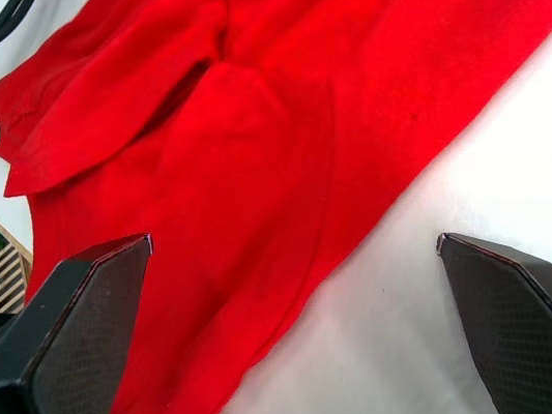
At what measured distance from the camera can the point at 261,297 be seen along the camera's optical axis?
11.0cm

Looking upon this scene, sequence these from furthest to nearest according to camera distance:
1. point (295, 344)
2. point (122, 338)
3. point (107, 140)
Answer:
point (107, 140), point (295, 344), point (122, 338)

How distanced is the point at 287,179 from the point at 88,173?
100 mm

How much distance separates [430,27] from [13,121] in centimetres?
21.0

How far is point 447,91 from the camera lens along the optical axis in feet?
0.334

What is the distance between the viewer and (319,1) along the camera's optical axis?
12.9 cm

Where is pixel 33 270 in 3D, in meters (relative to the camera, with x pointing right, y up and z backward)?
(-0.109, -0.028, -0.181)

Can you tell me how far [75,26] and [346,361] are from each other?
0.700 ft

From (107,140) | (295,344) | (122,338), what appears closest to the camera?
(122,338)

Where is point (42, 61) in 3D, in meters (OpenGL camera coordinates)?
(-0.129, 0.081, -0.222)

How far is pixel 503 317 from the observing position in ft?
0.247

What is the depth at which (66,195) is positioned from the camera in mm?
180

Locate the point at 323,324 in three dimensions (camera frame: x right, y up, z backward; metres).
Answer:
(0.013, -0.033, -0.114)

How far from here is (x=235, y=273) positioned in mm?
119

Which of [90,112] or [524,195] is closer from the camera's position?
[524,195]

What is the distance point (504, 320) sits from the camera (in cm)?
7.5

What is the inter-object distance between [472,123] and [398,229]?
1.30 inches

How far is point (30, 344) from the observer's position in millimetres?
57

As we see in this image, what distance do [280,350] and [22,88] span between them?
20.6cm

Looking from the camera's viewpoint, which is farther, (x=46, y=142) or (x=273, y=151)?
(x=46, y=142)

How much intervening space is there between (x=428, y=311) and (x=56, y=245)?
156 millimetres

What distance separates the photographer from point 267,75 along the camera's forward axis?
0.439ft

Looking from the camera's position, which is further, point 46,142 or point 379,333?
point 46,142
